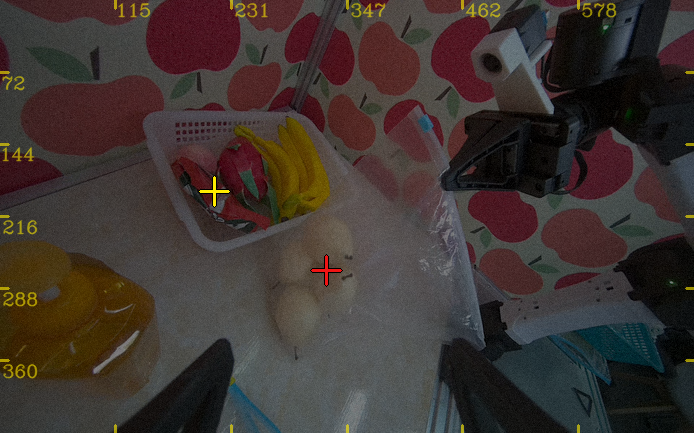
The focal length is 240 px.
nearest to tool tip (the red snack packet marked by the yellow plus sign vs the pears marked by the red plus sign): The pears
